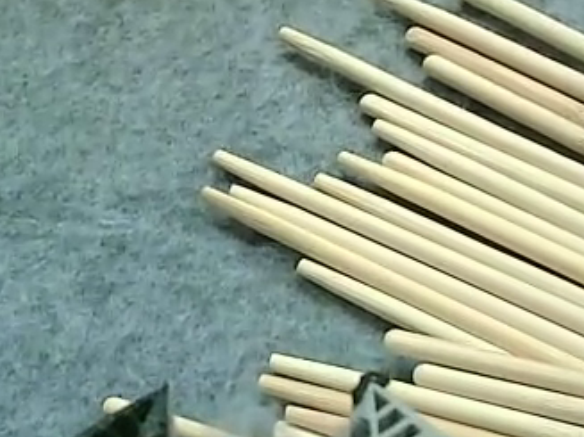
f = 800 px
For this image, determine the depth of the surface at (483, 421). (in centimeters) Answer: Roughly 17.5 cm
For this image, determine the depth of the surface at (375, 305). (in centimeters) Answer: Roughly 19.6 cm
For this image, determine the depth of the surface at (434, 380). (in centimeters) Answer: Roughly 18.1 cm
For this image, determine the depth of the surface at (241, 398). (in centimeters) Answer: Roughly 19.2 cm
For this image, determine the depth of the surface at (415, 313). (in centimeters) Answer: Roughly 19.3 cm
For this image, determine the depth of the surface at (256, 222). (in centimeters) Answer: Roughly 21.1 cm
